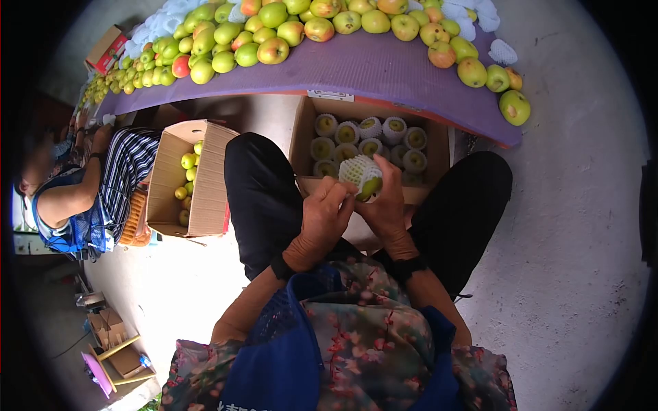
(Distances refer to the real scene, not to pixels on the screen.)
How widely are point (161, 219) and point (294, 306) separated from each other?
86.9 centimetres

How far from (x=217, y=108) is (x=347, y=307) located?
41.67 inches

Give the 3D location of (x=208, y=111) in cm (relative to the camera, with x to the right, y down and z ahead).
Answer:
(-64.1, -51.1, 83.5)

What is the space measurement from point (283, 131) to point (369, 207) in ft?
2.051

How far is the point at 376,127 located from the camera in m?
0.644

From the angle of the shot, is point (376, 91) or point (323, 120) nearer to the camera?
point (376, 91)

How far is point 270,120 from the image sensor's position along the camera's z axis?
32.06 inches

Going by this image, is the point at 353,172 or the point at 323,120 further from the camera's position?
the point at 323,120

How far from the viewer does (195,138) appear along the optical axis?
70.8 centimetres

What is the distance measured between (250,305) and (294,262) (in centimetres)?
10.2

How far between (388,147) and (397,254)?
49.8 centimetres

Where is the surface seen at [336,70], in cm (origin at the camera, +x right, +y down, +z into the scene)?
(0.3, -27.5, 34.3)

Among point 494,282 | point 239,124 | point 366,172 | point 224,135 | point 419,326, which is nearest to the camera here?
point 419,326

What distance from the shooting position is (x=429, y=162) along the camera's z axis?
0.620m

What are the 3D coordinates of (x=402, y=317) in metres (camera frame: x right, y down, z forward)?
(0.073, 0.114, 0.202)

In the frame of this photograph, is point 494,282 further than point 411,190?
No

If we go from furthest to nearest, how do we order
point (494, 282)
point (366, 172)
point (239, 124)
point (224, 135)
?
point (239, 124)
point (224, 135)
point (494, 282)
point (366, 172)

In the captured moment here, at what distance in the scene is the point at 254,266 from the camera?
0.374 m

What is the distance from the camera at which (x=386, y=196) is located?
1.052ft

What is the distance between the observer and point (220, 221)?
661 mm

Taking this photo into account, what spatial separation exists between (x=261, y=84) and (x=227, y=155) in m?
0.165

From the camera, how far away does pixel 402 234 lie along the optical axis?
0.336 metres

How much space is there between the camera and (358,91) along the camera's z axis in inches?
13.15
